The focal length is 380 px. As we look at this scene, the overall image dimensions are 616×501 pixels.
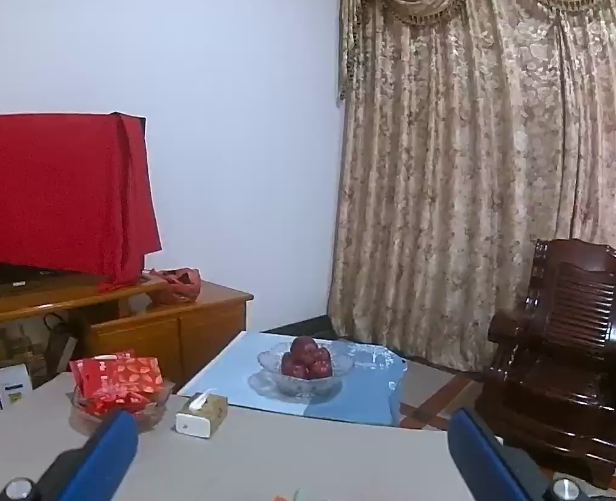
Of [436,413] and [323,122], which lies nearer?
[436,413]

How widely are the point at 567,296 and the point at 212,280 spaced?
6.903ft

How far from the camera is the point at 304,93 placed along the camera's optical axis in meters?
2.67

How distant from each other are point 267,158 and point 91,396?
2009 mm

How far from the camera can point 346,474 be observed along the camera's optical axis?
2.141ft

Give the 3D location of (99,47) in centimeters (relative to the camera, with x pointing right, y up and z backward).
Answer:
(-100.4, 106.3, -147.4)

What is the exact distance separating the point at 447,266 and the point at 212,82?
1.93 metres

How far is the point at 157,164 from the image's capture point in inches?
73.10

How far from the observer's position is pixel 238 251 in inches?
92.17

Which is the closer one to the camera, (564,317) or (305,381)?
(305,381)

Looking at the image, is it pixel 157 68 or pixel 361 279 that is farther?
pixel 361 279

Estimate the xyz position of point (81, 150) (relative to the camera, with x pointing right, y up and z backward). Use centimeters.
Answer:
(-88.4, 43.2, -126.6)

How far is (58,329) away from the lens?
144.5 centimetres

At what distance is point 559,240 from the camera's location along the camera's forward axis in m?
1.88

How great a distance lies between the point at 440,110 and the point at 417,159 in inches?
16.25

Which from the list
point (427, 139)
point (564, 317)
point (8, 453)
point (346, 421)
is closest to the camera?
point (8, 453)

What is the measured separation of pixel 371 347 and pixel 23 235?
1.41m

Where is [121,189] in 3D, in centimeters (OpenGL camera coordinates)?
(-74.4, 26.6, -137.7)

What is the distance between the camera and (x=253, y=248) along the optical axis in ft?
8.04

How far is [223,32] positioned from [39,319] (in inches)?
76.08

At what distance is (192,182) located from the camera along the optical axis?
6.704 ft

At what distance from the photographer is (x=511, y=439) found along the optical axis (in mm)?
1393

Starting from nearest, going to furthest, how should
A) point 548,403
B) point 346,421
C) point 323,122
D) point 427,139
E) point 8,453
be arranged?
point 8,453
point 346,421
point 548,403
point 427,139
point 323,122
